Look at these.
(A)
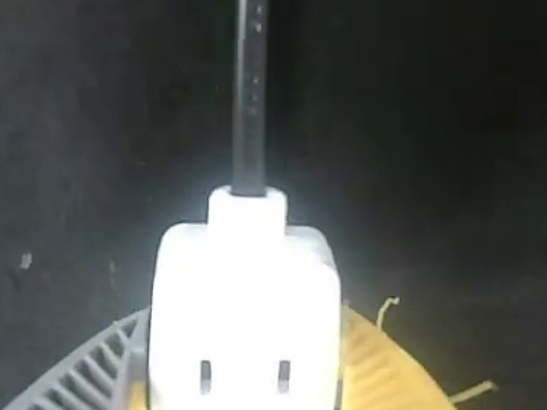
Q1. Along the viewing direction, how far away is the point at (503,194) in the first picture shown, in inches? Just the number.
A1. 5.2

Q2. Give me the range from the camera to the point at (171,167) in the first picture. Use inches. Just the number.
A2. 4.8

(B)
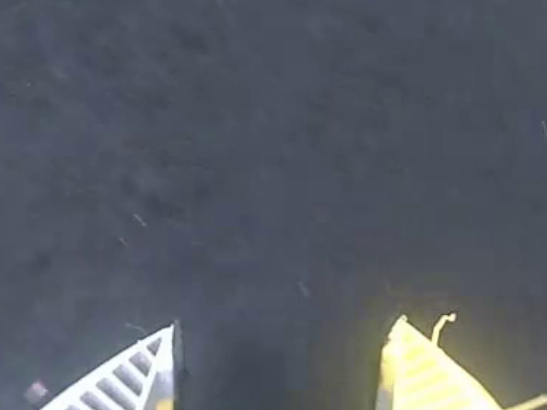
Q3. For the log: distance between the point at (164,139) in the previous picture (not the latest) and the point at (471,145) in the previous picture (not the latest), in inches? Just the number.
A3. 2.3

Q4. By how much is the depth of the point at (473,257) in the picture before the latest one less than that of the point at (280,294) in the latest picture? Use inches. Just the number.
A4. 2.1

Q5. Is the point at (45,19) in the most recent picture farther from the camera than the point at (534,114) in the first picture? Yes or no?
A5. Yes.

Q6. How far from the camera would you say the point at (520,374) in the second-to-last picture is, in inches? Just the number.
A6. 6.2

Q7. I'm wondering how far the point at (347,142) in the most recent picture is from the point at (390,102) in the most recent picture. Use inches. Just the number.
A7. 0.9

